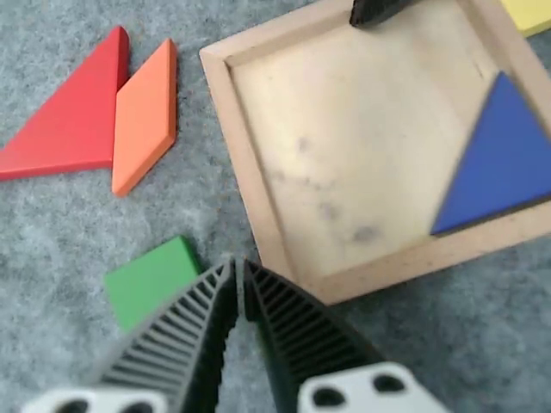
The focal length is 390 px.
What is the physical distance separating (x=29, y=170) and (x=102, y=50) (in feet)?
0.205

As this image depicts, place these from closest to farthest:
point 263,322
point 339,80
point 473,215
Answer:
point 263,322 → point 473,215 → point 339,80

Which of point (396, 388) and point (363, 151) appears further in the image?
point (363, 151)

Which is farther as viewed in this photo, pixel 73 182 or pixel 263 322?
pixel 73 182

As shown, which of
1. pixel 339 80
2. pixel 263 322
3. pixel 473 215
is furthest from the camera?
pixel 339 80

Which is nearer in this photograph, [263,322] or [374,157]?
[263,322]

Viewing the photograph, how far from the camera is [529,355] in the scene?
0.421 feet

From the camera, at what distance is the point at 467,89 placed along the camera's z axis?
0.148 metres

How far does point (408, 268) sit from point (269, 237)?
0.165 feet

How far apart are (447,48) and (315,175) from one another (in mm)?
72

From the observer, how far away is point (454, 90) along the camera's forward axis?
148mm

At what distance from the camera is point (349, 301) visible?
0.140 meters

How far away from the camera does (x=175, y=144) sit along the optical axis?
0.539 feet

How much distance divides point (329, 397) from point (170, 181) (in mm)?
114

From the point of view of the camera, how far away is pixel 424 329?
0.135 metres

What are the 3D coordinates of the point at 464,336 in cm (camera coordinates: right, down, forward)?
(6.5, 4.4, 13.3)

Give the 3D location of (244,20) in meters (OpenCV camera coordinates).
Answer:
(-0.013, -0.082, 0.171)

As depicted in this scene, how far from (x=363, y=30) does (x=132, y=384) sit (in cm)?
14.9

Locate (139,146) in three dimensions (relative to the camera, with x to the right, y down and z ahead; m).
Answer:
(-0.056, -0.025, 0.160)

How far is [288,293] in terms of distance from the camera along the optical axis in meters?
0.108

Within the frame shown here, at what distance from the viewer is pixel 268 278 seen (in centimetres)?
11.5

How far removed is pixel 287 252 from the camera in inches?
5.70
